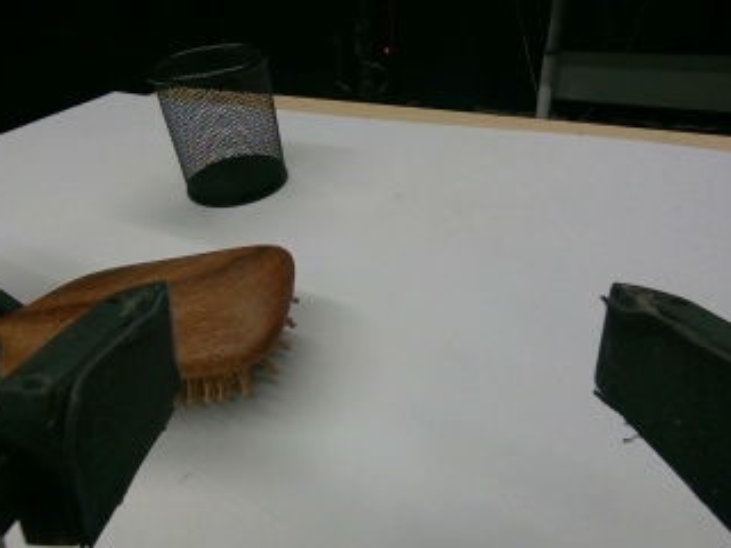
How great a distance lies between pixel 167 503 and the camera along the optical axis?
0.611 feet

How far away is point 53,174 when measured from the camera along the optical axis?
455 mm

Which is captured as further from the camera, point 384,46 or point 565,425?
point 384,46

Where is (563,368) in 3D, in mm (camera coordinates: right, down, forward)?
(88, 42, 226)

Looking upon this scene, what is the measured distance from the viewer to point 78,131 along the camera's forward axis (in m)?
0.549

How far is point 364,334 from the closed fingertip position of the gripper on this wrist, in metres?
0.143

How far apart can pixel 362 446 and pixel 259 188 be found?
0.234 metres

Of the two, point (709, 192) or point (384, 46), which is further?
point (384, 46)

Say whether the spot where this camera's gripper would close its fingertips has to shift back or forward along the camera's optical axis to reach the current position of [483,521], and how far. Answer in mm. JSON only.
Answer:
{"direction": "forward", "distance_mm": 62}

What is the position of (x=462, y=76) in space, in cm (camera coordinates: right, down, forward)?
(33.5, -68.6, 173.7)

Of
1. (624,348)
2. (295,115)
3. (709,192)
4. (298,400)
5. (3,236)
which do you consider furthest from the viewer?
(295,115)

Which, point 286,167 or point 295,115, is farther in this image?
point 295,115

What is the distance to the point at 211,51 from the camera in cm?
37.6

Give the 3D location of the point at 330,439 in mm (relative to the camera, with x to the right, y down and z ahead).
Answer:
(-15, 69, 205)

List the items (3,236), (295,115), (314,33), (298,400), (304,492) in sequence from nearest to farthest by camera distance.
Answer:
(304,492) → (298,400) → (3,236) → (295,115) → (314,33)

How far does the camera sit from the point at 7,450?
0.059 meters

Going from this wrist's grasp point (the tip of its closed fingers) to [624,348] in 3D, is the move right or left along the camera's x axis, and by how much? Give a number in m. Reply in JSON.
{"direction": "right", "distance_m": 0.040}

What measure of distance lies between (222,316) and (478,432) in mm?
116

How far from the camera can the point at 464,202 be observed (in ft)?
1.151

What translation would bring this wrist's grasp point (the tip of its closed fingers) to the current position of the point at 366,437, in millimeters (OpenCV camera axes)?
(-3, 61, 92)

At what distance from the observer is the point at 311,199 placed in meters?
0.374

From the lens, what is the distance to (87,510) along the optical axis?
6.4 centimetres

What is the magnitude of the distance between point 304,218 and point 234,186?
2.43 inches

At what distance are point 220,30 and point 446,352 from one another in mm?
1633

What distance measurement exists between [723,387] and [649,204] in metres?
0.300

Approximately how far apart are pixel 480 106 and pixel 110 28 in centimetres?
120.8

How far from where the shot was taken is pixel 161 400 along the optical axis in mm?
84
